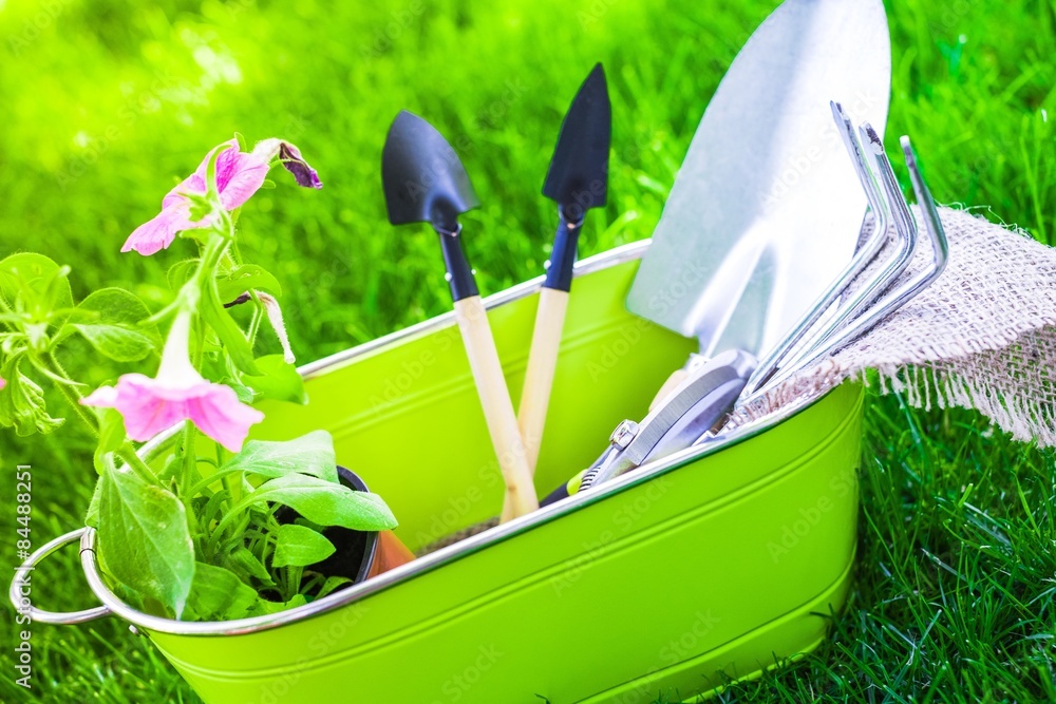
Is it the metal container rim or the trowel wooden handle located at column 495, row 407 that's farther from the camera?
trowel wooden handle

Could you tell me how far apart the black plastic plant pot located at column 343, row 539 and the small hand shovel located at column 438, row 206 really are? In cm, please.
17.4

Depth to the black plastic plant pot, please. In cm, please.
71.8

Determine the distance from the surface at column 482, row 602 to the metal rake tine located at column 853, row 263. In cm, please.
22.4

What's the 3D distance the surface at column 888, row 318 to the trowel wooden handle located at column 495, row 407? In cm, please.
19.7

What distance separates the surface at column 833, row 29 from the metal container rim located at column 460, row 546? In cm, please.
32.7

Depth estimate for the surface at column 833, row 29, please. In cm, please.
76.8

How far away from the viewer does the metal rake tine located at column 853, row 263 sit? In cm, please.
69.5

